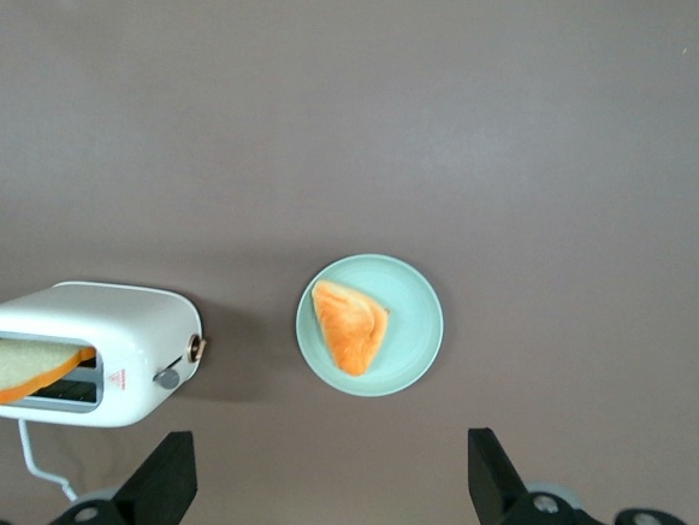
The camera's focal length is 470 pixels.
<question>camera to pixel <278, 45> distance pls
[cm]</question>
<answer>61 cm</answer>
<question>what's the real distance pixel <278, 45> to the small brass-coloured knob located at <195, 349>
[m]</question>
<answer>0.42 m</answer>
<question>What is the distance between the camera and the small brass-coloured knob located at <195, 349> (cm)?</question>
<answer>63 cm</answer>
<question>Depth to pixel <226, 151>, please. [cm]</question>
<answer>63 cm</answer>
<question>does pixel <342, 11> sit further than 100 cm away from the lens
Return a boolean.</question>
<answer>false</answer>
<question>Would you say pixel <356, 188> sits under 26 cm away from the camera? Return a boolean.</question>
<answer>false</answer>
